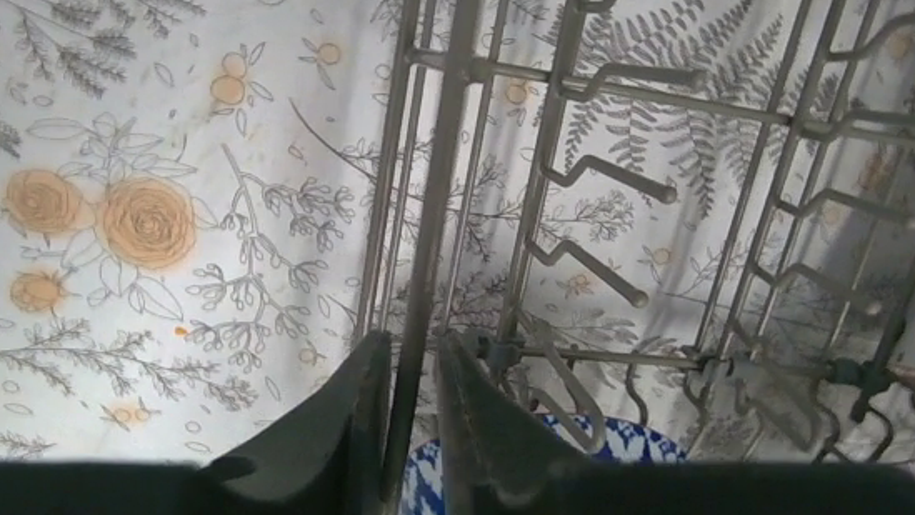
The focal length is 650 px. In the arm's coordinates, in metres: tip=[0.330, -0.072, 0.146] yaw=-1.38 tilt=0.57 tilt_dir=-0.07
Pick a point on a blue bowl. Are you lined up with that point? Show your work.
Blue bowl: pixel (632, 444)
Going straight down, the gripper lands at: (411, 343)
Offset right in the image: about 0.080 m
Offset up in the image: about -0.061 m
Image right, in the arm's axes = (cos(yaw), sin(yaw)) = (cos(-1.38), sin(-1.38)) = (0.190, -0.982)
Image up, in the arm's axes = (-sin(yaw), cos(yaw)) = (0.982, 0.190)
Move = offset right * image right + offset up * image up = 0.080 * (0.190, -0.982) + (-0.061) * (0.982, 0.190) = (-0.045, -0.090) m
New position = tip + move = (0.330, -0.072) + (-0.045, -0.090) = (0.285, -0.162) m
Distance to move = sqrt((-0.045)^2 + (-0.090)^2) = 0.101 m
Lined up (within 0.02 m)? 0.101 >= 0.02, so no
